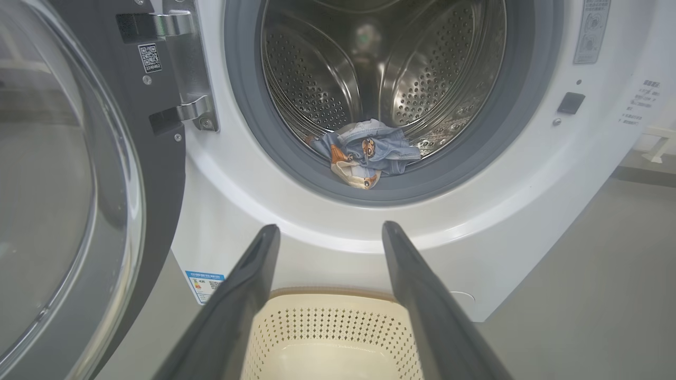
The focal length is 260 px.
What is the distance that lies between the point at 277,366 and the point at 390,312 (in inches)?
8.23

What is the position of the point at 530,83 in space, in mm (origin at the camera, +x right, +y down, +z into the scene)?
(184, -96, 241)

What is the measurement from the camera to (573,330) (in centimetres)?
48.7

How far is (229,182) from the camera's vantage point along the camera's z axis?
30.7cm

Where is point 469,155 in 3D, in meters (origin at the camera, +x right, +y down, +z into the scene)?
(0.152, -0.031, 0.297)

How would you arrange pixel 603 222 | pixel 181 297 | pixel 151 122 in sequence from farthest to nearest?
pixel 603 222 > pixel 181 297 > pixel 151 122

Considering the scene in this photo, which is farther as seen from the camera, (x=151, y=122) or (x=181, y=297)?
(x=181, y=297)

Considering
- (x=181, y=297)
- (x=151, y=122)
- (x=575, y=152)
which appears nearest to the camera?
(x=151, y=122)

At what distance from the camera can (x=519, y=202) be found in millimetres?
313

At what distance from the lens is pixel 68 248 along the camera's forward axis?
0.160 metres

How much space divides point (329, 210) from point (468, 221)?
0.185 meters

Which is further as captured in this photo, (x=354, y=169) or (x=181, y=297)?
(x=181, y=297)

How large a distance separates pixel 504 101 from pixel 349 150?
0.186 m

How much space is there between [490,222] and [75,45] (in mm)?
412

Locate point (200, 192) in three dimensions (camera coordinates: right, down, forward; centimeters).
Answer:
(-16.4, 1.2, 30.3)

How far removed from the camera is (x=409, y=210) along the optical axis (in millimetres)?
341

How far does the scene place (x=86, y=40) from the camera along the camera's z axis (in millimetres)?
137

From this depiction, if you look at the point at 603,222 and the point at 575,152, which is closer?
the point at 575,152

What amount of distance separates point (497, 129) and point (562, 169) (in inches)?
3.68

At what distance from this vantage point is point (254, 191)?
319mm

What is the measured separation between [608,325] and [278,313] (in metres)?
0.667

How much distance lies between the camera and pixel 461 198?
32.6 cm

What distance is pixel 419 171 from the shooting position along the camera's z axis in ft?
1.096
